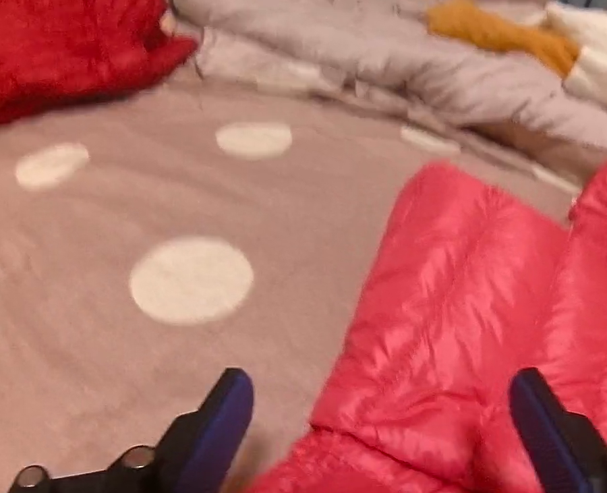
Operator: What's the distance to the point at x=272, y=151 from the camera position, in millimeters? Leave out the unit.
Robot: 338
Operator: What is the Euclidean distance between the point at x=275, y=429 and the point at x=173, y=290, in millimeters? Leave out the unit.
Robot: 92
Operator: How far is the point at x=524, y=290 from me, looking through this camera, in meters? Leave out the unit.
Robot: 0.155
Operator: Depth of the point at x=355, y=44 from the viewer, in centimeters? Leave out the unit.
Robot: 51.6
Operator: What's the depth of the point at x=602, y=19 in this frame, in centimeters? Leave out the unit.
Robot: 43.3
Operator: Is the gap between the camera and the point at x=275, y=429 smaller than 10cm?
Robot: No.
